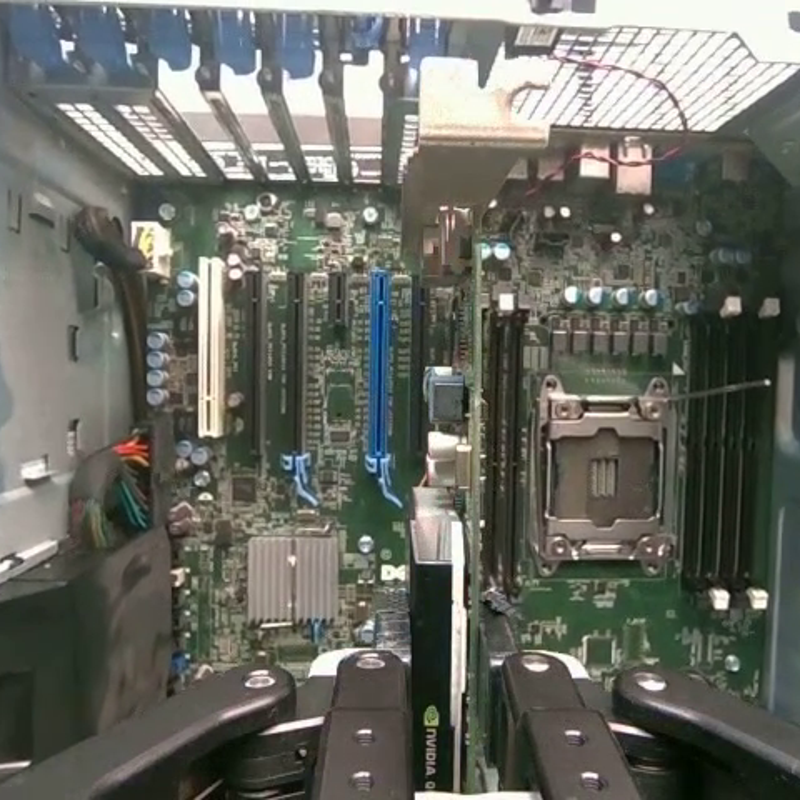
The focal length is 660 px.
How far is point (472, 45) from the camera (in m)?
0.214
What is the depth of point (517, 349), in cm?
32.9
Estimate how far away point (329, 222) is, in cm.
32.4
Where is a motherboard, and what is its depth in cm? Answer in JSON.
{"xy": [314, 375], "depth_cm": 32.9}
